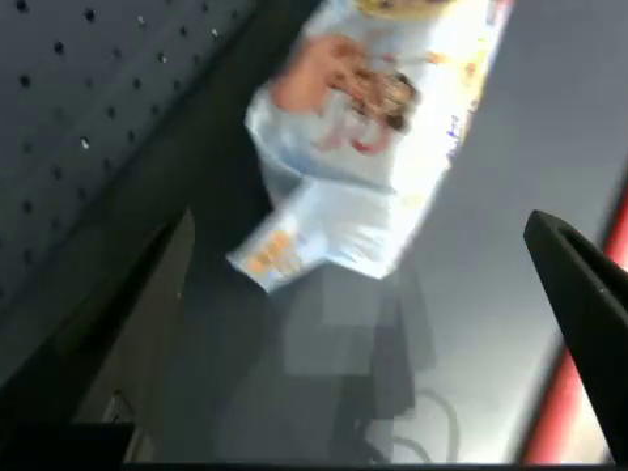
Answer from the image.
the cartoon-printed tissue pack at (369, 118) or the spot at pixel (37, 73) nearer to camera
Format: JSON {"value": "cartoon-printed tissue pack at (369, 118)"}
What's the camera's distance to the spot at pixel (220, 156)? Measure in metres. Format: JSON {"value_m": 0.302}
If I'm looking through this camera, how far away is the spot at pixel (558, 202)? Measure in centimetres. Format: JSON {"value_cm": 24.2}
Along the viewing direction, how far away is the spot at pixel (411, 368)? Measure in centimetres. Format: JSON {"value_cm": 22.5}
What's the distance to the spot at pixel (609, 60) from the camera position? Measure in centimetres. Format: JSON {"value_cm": 27.1}
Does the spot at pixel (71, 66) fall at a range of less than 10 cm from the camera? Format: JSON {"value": false}
